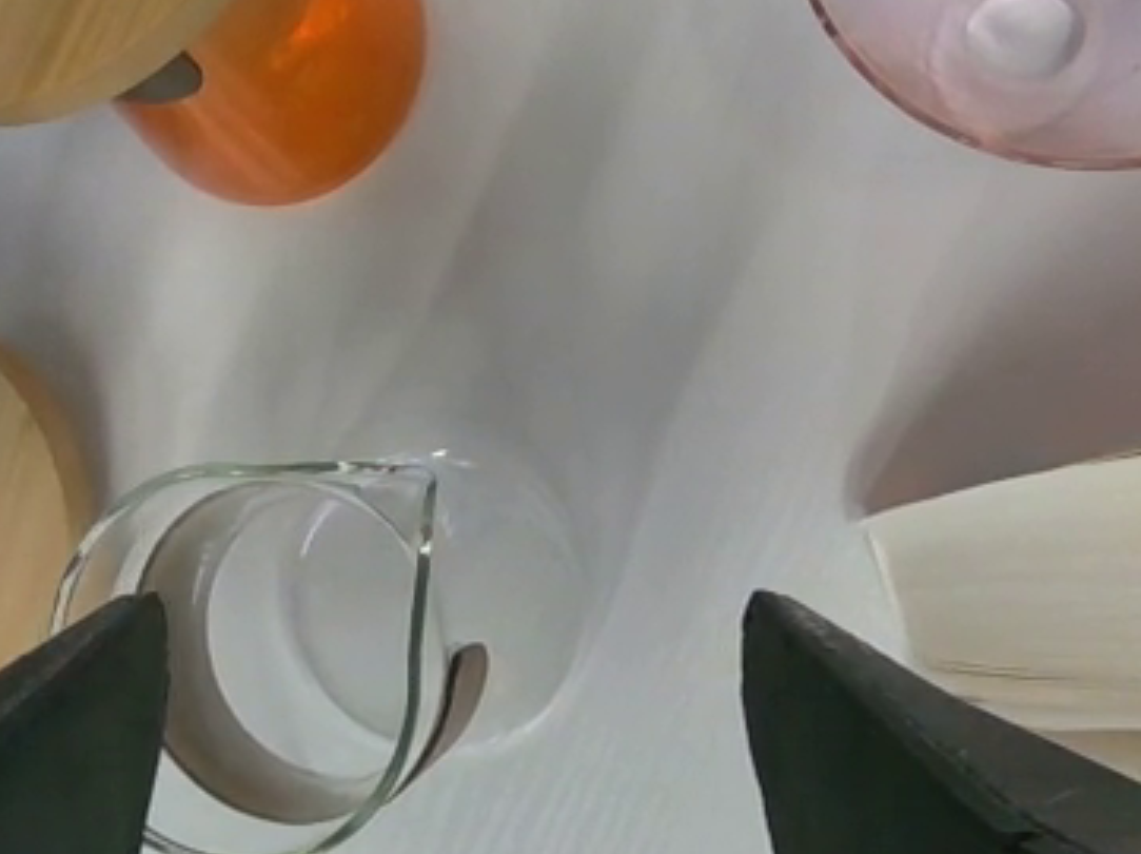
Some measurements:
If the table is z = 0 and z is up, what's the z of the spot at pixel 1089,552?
Relative to the table, the height of the spot at pixel 1089,552 is 8.1 cm.
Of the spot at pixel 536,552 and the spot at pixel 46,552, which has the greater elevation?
The one that's higher is the spot at pixel 46,552.
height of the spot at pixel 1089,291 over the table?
Measured up from the table, the spot at pixel 1089,291 is at 0.0 cm.
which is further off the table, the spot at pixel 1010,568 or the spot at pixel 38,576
Of the spot at pixel 1010,568 and the spot at pixel 38,576, the spot at pixel 1010,568 is higher.
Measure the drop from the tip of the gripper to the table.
The tool tip's height over the table is 18.9 cm.
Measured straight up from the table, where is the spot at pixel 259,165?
The spot at pixel 259,165 is 2.8 cm above the table.
